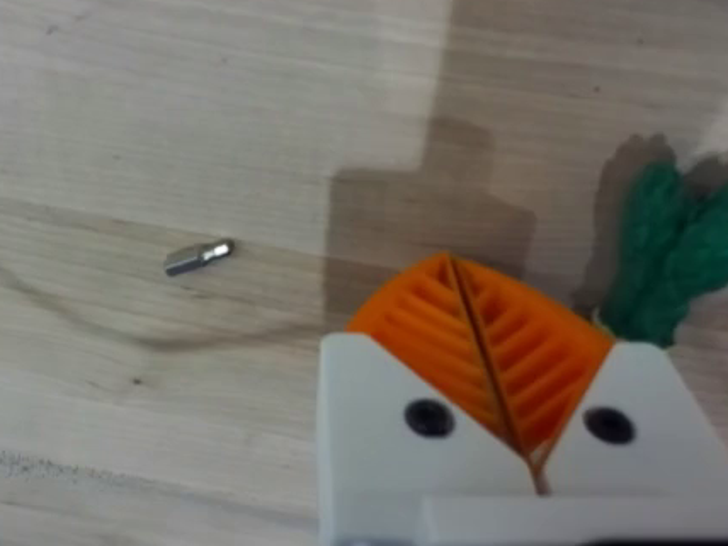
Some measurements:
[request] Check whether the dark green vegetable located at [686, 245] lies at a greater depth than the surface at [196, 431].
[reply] no
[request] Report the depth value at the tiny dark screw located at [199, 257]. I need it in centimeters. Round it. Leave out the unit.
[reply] 19
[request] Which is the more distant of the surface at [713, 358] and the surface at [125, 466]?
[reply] surface at [125, 466]
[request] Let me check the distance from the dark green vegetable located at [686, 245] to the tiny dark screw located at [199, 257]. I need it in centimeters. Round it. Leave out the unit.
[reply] 14
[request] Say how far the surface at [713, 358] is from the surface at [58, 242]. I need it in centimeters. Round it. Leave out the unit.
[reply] 22
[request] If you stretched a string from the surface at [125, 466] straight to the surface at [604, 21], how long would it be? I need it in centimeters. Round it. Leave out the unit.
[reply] 24
